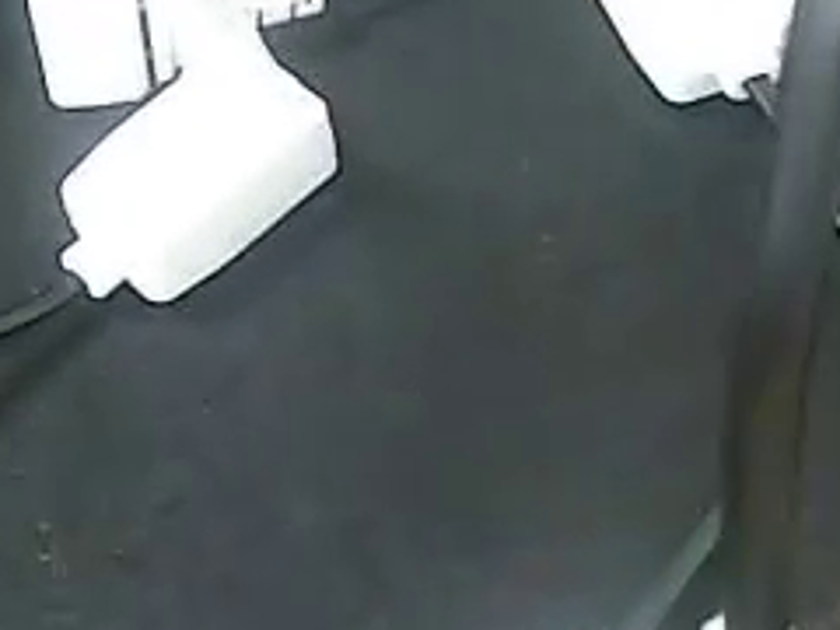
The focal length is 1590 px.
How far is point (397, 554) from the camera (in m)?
0.269
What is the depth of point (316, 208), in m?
0.301
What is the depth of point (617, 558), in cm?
26.4
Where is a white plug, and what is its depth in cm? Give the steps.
Position in the image: (232, 148)
Edges: (76, 228), (274, 62)
Apparent size = sqrt((274 - 76)**2 + (228 - 62)**2) = 258 px
Real size ~ 4.8 cm
Depth = focal length * real size / apparent size = 1590 * 4.8 / 258 = 29.6 cm
